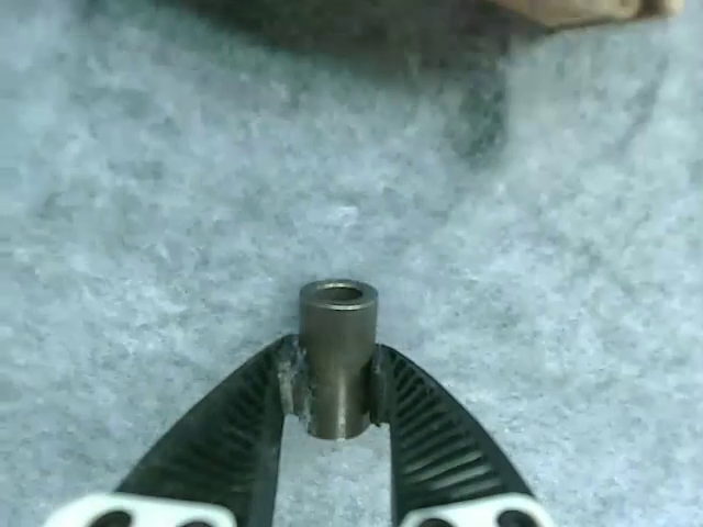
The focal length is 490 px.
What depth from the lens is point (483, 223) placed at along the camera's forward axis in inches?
4.46

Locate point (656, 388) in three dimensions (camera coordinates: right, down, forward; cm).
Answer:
(7.4, 3.2, 12.7)

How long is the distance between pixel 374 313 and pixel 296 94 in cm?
5.0

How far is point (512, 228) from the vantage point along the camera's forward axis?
11.3cm

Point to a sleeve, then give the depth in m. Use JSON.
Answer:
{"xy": [336, 329], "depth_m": 0.106}

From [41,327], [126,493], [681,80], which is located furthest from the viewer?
[41,327]

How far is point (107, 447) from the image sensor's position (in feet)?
0.465

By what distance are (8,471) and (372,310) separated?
12.5 centimetres

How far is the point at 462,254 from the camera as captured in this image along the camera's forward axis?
0.381 ft

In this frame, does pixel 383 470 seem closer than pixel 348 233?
No

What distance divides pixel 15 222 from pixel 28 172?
0.043ft

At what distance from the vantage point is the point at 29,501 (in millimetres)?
150

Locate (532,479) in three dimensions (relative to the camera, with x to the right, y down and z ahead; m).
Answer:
(0.048, 0.062, 0.143)

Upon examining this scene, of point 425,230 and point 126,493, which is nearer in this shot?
point 126,493

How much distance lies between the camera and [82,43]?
10.4 cm

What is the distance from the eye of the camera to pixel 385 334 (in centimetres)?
12.6

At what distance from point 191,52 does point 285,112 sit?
0.022 metres

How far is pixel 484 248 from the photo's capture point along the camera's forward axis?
11.5 cm
